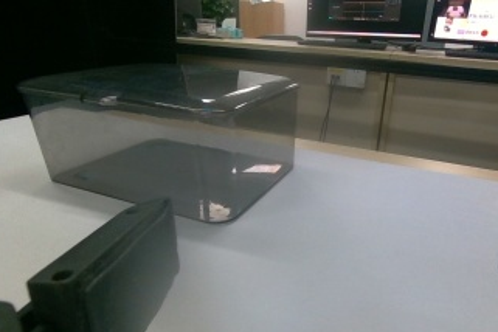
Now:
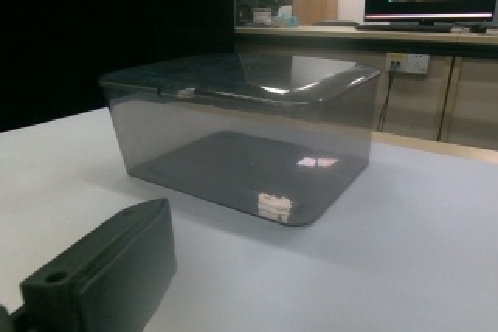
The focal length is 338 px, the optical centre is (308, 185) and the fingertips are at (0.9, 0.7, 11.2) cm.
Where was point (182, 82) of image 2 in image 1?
[105, 89]
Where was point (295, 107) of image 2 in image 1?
[212, 114]
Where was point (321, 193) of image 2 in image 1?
[243, 193]
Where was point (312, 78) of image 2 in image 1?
[233, 88]
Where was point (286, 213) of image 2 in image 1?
[207, 212]
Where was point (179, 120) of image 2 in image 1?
[105, 127]
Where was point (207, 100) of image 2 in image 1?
[132, 107]
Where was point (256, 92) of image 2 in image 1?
[176, 100]
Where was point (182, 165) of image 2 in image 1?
[108, 170]
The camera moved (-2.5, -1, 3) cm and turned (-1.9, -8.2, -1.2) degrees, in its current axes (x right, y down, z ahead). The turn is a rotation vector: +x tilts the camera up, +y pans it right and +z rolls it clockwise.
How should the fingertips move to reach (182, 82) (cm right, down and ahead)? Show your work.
Same point in image 1: (105, 89)
Lens distortion: small
Corrected for the turn = (105, 89) rotated by (1.9, 8.2, 1.2) degrees = (166, 80)
Parallax in x = 166 − 182 = -16 px
Pixels from centre = 166 − 308 = -142 px
Depth = (focal length × move right − pixels from centre × move ahead) / parallax = (338 × (-2.5) − (-142) × 3) / (-16) = (-845 − (-426)) / (-16) = -419 / (-16) = 26.2 cm
Right of the camera = (x − centre x) × depth / focal length = (182 − 308) × 26.2 / 338 = -9.8 cm
Down from the camera = (y − centre y) × depth / focal length = (82 − 185) × 26.2 / 338 = -8.0 cm
From the fingertips = (right, down, depth) − fingertips = (-9.8, -8.0, 26.2) − (0.9, 0.7, 11.2) = (-10.7, -8.7, 15.0) cm
Would closing now pinch that exact spot? no
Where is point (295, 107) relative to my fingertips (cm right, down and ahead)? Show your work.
Same point in image 1: (212, 114)
Lens distortion: small
Corrected for the turn = (212, 114) rotated by (1.9, 8.2, 1.2) degrees = (264, 103)
Parallax in x = 264 − 295 = -31 px
Pixels from centre = 264 − 308 = -44 px
Depth = (focal length × move right − pixels from centre × move ahead) / parallax = (338 × (-2.5) − (-44) × 3) / (-31) = (-845 − (-132)) / (-31) = -713 / (-31) = 23.0 cm
Right of the camera = (x − centre x) × depth / focal length = (295 − 308) × 23.0 / 338 = -0.9 cm
Down from the camera = (y − centre y) × depth / focal length = (107 − 185) × 23.0 / 338 = -5.3 cm
From the fingertips = (right, down, depth) − fingertips = (-0.9, -5.3, 23.0) − (0.9, 0.7, 11.2) = (-1.8, -6.0, 11.8) cm
Would closing now pinch that exact spot? no
